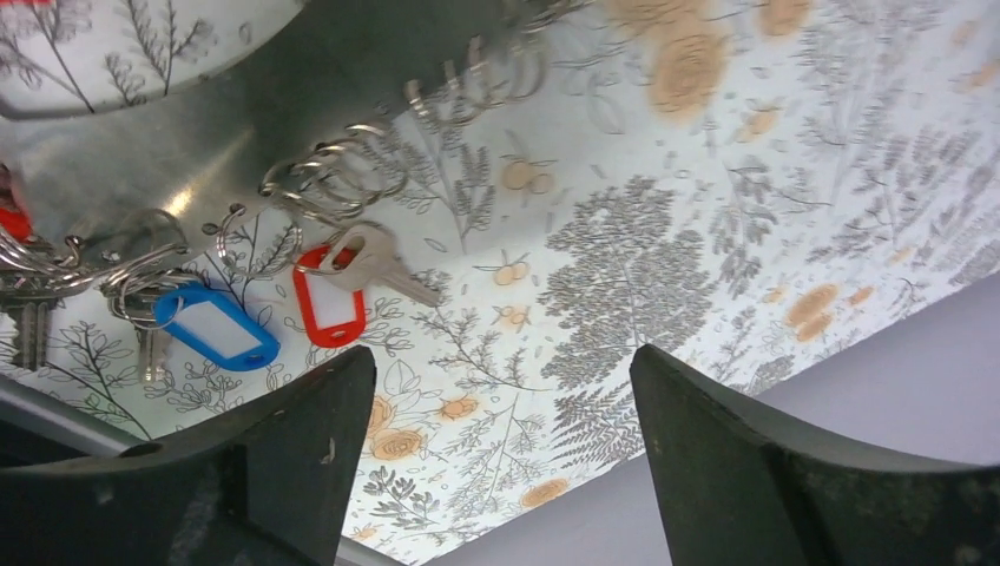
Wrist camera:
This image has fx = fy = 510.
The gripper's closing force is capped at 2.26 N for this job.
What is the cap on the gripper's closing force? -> 2.26 N
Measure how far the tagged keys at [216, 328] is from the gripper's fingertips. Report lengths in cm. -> 10.0 cm in a straight line.
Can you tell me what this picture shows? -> A dark two-fingered gripper is above a surface with a printed plant design, where keys, metal rings and coloured tags lie around a curved, shiny metal piece.
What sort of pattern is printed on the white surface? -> Botanical
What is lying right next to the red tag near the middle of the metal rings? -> A silver key
